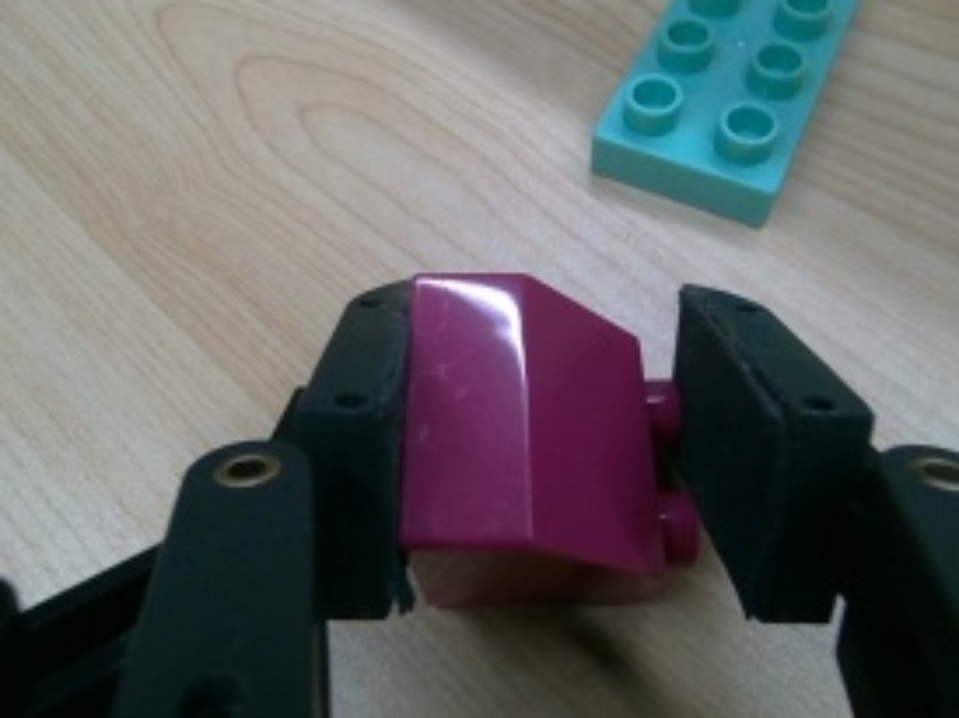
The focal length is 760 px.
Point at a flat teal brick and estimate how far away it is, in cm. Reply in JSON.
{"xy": [733, 68], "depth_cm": 13.3}
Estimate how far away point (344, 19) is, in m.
0.163
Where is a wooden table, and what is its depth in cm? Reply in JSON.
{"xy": [12, 166], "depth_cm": 14.9}
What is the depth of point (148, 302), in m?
0.130
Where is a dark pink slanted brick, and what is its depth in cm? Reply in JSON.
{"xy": [519, 429], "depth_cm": 7.3}
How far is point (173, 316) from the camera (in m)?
0.128
